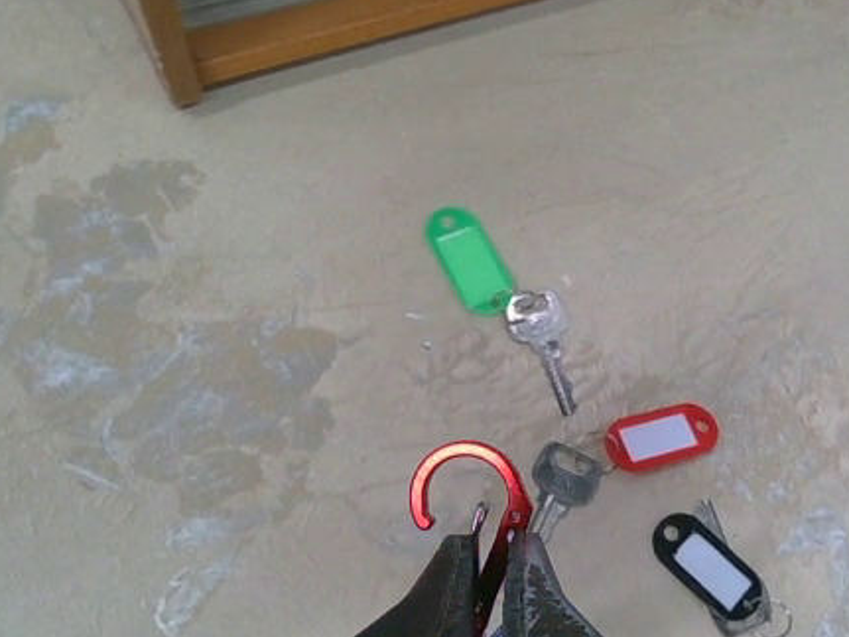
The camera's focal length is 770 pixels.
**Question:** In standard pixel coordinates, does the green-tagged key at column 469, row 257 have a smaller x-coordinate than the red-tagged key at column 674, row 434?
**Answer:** Yes.

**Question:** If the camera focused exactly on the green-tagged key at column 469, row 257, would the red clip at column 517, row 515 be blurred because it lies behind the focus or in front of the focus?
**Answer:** In front of the focus.

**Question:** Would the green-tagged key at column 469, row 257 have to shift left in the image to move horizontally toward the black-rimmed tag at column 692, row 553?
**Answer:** No.

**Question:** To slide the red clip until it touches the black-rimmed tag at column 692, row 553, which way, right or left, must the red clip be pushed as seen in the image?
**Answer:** Right.

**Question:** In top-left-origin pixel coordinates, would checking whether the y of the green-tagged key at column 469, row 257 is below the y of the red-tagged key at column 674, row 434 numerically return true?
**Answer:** Yes.

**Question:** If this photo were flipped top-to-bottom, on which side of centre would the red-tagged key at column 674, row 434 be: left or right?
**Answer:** Right.

